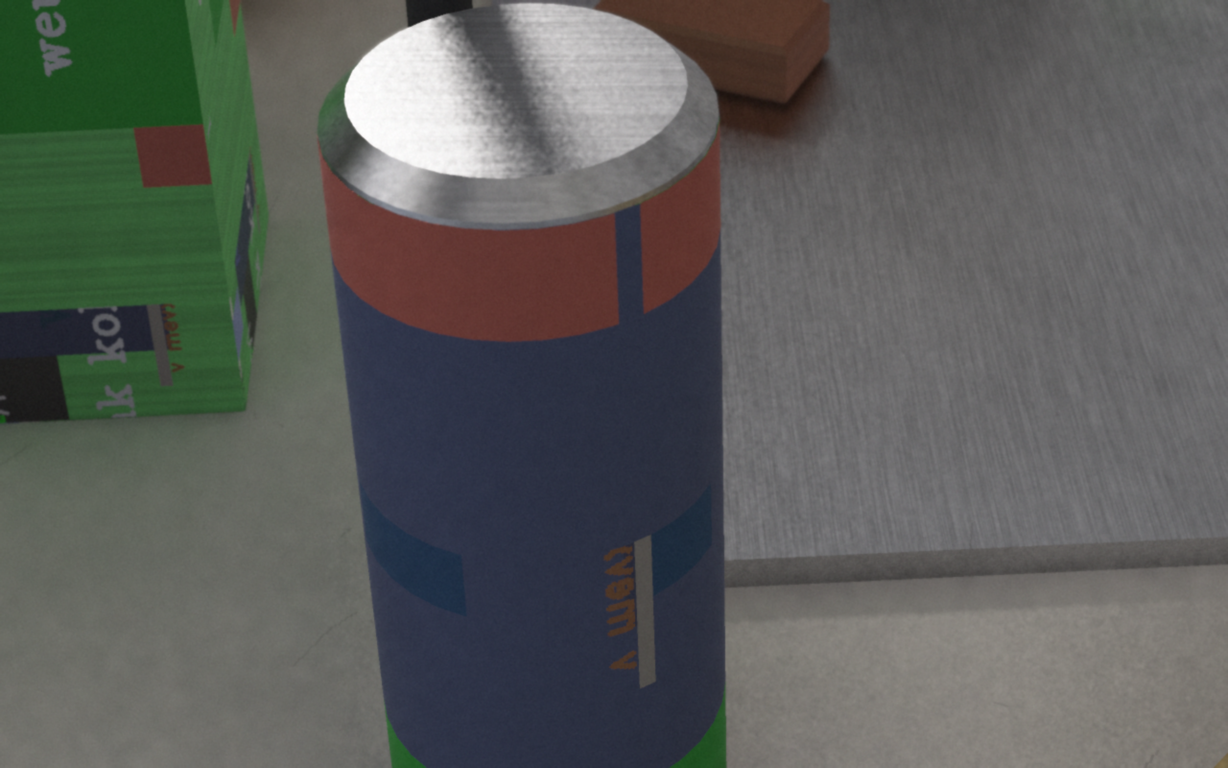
Could you tell me how far apart the surface at (517, 497) and the block @ (739, 38) really are (mm)? A rough figure will do. Write numbers in words.
=> Two hundred fifty millimetres.
Quick sanity check: the can @ (535, 386) more than 440 millimetres out from the camera?
=> No.
Along the viewing direction, how far away is the surface at (788, 316) (mm)? A rough figure will do. Write numbers in words.
=> Five hundred eighteen millimetres.
What's the depth of the block @ (739, 38) in this frame (mm)? A rough figure will do. Write numbers in words.
=> Five hundred seventy-nine millimetres.
What distance separates the surface at (517, 497) from the camera (mm)? A rough figure will do. Write numbers in words.
=> Three hundred fifty millimetres.
I want to know how far the can @ (535, 386) is from the surface at (255, 394). Report lengths in mm. A rough figure will do. Write numbers in words.
=> One hundred eighty-six millimetres.
